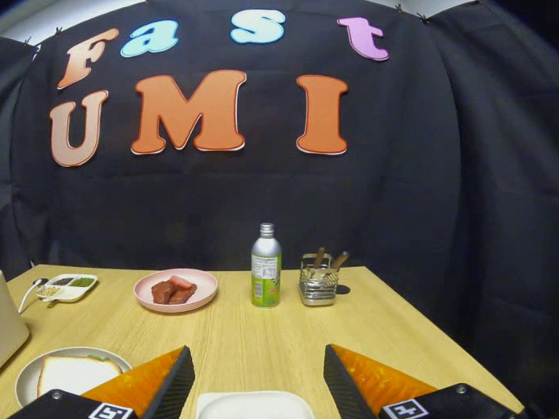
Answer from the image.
The surface at (131, 257) or the wooden table near (252, 329): which one is farther away from the camera? Tell me briefly.

The surface at (131, 257), I'd say.

The surface at (223, 335) or the surface at (36, 263): which one is farther away from the camera? Tell me briefly.

The surface at (36, 263), I'd say.

The surface at (458, 366) or the surface at (305, 321): which one is farther away from the camera? Tell me briefly.

The surface at (305, 321), I'd say.

